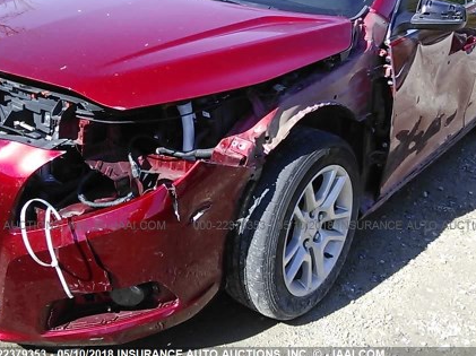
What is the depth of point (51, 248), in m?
2.215
